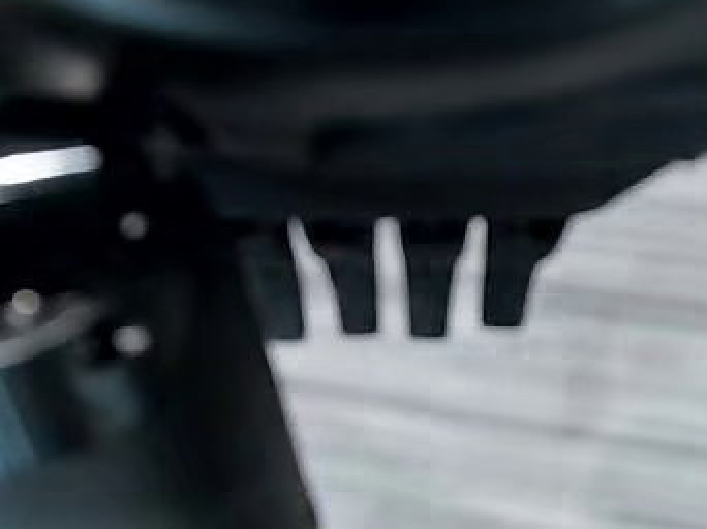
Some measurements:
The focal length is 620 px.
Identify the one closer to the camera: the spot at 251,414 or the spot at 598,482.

The spot at 251,414

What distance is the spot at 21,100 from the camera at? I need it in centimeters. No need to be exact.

Roughly 6cm

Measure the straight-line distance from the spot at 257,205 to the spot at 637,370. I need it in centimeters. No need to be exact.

Roughly 57cm

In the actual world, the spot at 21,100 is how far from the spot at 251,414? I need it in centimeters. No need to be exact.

Roughly 3cm

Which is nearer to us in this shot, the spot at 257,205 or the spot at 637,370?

The spot at 257,205

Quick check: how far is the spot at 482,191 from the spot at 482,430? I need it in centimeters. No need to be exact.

Roughly 54cm

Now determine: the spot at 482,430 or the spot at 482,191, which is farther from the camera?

The spot at 482,430

